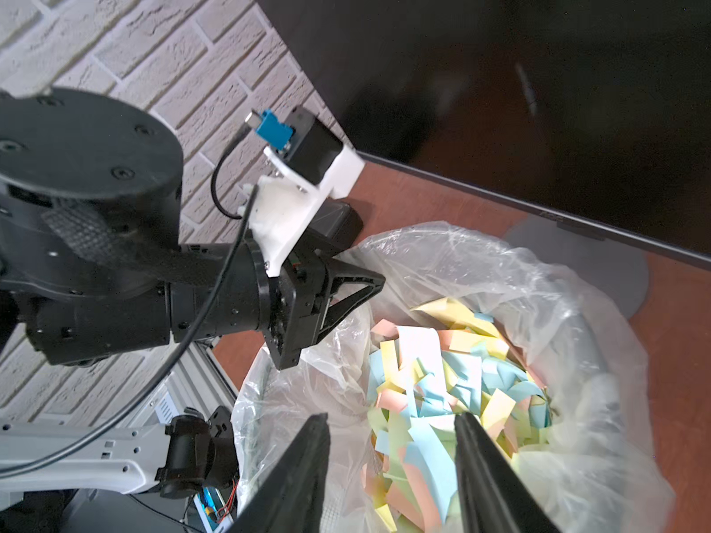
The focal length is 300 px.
Give the straight-line distance between the pale yellow sticky note at pixel [384, 513] and the tool tip. Answer in a sentence.
Answer:
The fingertips are 22 centimeters from the pale yellow sticky note at pixel [384, 513].
